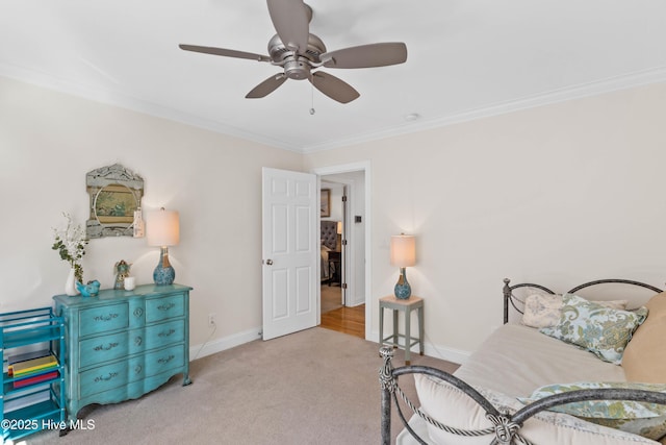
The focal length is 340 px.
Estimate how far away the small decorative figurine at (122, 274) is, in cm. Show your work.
Endpoints: (123, 259), (117, 289)
Real span ≈ 26.5 cm
Span in pixels = √((123 − 117)² + (289 − 259)²) = 31 px
Distance from the camera = focal length × real span / span in pixels = 340 × 26.5 / 31 = 290.6 cm
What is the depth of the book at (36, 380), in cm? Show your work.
Endpoints: (12, 385), (59, 373)
Real span ≈ 32.1 cm
Span in pixels = √((59 − 12)² + (385 − 373)²) = 49 px
Distance from the camera = focal length × real span / span in pixels = 340 × 32.1 / 49 = 222.7 cm
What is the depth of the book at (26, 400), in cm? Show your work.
Endpoints: (4, 405), (49, 390)
Real span ≈ 34.8 cm
Span in pixels = √((49 − 4)² + (405 − 390)²) = 47 px
Distance from the camera = focal length × real span / span in pixels = 340 × 34.8 / 47 = 251.7 cm
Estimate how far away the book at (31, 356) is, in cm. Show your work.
Endpoints: (7, 361), (49, 351)
Real span ≈ 31.5 cm
Span in pixels = √((49 − 7)² + (361 − 351)²) = 43 px
Distance from the camera = focal length × real span / span in pixels = 340 × 31.5 / 43 = 249.1 cm
